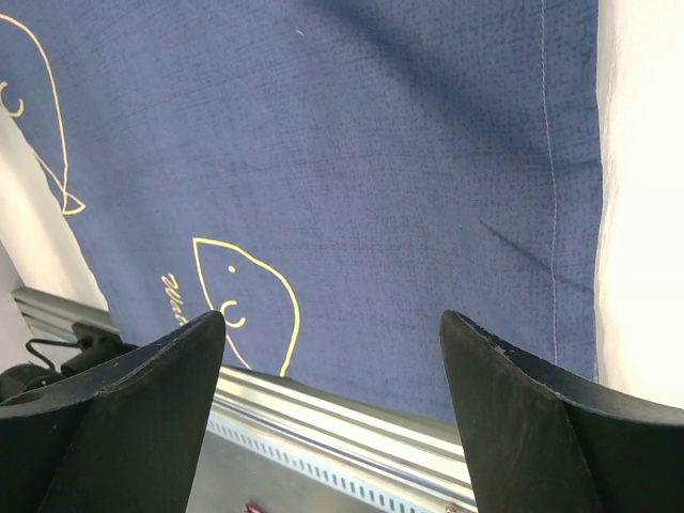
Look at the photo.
Input: Is the camera closer to the spot at <176, 389> than to the rail at <342, 410>? True or false?
Output: true
Input: Is the camera closer to the spot at <13, 381> than to the cloth at <354, 139>? True or false?
Output: false
Input: Is the camera closer to the spot at <1, 222> than to the spot at <131, 75>? True or false?
Output: false
Input: Is the camera closer to the spot at <337, 486> than to the spot at <262, 292>? True or false?
Output: false
Input: What's the camera depth reading for the spot at <261, 352>? Round it.
Output: About 16 inches.
Input: Find the real distance, not the image one, between the cloth at <354, 139> and the rail at <342, 410>. Round it.
Output: Close to 10 inches.
